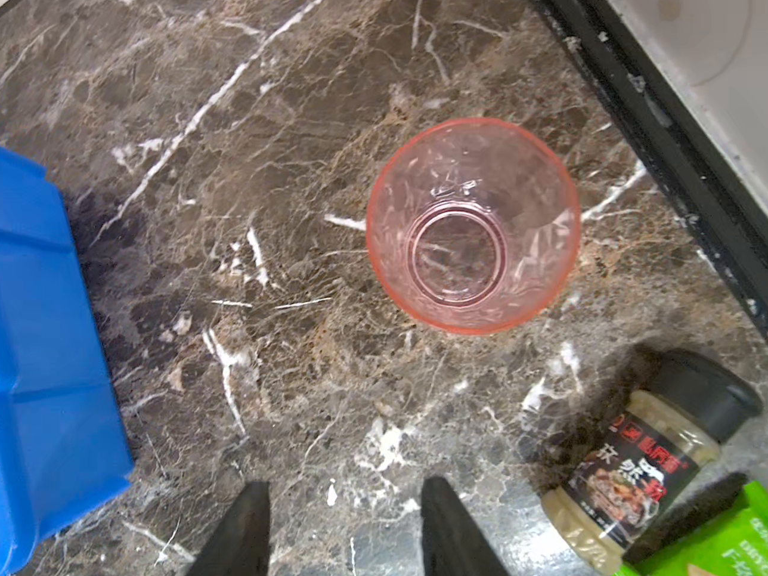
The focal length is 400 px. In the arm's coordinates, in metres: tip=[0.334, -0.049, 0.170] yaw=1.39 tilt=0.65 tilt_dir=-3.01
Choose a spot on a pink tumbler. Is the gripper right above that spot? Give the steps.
Pink tumbler: at (472, 224)
Where the gripper would land: (400, 397)
Gap right in the image ≈ 0.047 m
Gap up in the image ≈ 0.099 m
Image right, in the arm's axes = (cos(yaw), sin(yaw)) = (cos(1.39), sin(1.39)) = (0.180, 0.984)
Image up, in the arm's axes = (-sin(yaw), cos(yaw)) = (-0.984, 0.180)
Move = gap right × image right + gap up × image up = 0.047 × (0.180, 0.984) + 0.099 × (-0.984, 0.180) = (-0.089, 0.064) m
Target = tip + move = (0.334, -0.049) + (-0.089, 0.064) = (0.245, 0.015) m
Distance to move = √((-0.089)² + 0.064²) = 0.110 m
Lined up (within 0.02 m)? 0.110 ≥ 0.02, so no
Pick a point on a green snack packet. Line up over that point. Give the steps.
Green snack packet: at (728, 575)
Where the gripper would land: (400, 397)
Gap right in the image ≈ 0.154 m
Gap up in the image ≈ -0.069 m
Image right, in the arm's axes = (cos(yaw), sin(yaw)) = (cos(1.39), sin(1.39)) = (0.180, 0.984)
Image up, in the arm's axes = (-sin(yaw), cos(yaw)) = (-0.984, 0.180)
Move = gap right × image right + gap up × image up = 0.154 × (0.180, 0.984) + (-0.069) × (-0.984, 0.180) = (0.096, 0.139) m
Target = tip + move = (0.334, -0.049) + (0.096, 0.139) = (0.430, 0.090) m
Distance to move = √(0.096² + 0.139²) = 0.169 m
Lined up before the move (within 0.02 m)? 0.169 ≥ 0.02, so no
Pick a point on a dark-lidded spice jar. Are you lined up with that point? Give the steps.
Dark-lidded spice jar: at (642, 463)
Where the gripper would land: (400, 397)
Gap right in the image ≈ 0.115 m
Gap up in the image ≈ -0.020 m
Image right, in the arm's axes = (cos(yaw), sin(yaw)) = (cos(1.39), sin(1.39)) = (0.180, 0.984)
Image up, in the arm's axes = (-sin(yaw), cos(yaw)) = (-0.984, 0.180)
Move = gap right × image right + gap up × image up = 0.115 × (0.180, 0.984) + (-0.020) × (-0.984, 0.180) = (0.040, 0.110) m
Target = tip + move = (0.334, -0.049) + (0.040, 0.110) = (0.374, 0.061) m
Distance to move = √(0.040² + 0.110²) = 0.117 m
Lined up (within 0.02 m)? 0.117 ≥ 0.02, so no
